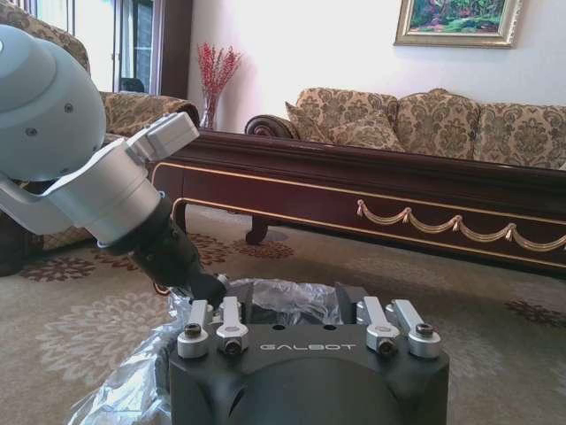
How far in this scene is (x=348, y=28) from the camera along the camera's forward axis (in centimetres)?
273.5

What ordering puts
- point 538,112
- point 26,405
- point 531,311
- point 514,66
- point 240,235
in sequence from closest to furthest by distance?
point 26,405
point 531,311
point 240,235
point 538,112
point 514,66

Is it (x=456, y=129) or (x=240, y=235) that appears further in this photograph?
(x=456, y=129)

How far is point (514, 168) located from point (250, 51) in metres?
2.761

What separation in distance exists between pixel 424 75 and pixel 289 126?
126.2 cm

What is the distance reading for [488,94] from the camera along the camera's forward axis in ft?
8.222

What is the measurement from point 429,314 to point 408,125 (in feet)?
5.377

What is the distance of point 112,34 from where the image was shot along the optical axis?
2.947 meters

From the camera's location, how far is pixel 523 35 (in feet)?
7.838

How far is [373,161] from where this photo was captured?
31.52 inches

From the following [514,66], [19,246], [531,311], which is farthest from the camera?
[514,66]

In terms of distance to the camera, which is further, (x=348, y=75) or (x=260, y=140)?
(x=348, y=75)

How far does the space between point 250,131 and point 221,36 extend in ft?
4.802

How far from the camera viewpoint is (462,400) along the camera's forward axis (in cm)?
75.1

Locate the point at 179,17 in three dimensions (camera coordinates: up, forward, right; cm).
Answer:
(170.6, 295.3, -86.1)

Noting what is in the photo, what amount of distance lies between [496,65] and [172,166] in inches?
100.58

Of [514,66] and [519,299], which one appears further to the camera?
[514,66]

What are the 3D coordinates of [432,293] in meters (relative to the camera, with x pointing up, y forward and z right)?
(-0.307, 1.350, 0.596)

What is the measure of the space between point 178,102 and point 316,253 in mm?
1024

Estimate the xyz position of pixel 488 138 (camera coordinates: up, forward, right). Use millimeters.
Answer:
(505, 2261, 1375)

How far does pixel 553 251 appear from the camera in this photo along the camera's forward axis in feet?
2.424

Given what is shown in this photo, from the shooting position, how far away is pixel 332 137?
2357mm

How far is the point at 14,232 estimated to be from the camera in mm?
1062
